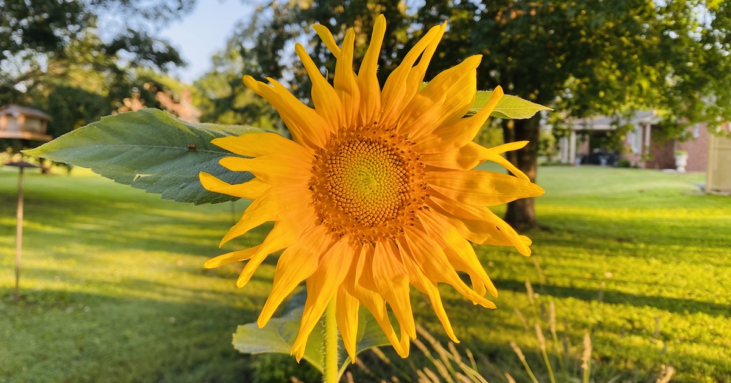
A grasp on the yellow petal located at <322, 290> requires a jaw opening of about 1.5 cm.
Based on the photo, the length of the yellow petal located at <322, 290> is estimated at 6.9 cm.
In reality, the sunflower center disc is 6.4 cm wide.
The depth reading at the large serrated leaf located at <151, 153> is 29.6 cm.
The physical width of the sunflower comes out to 17.6 cm.
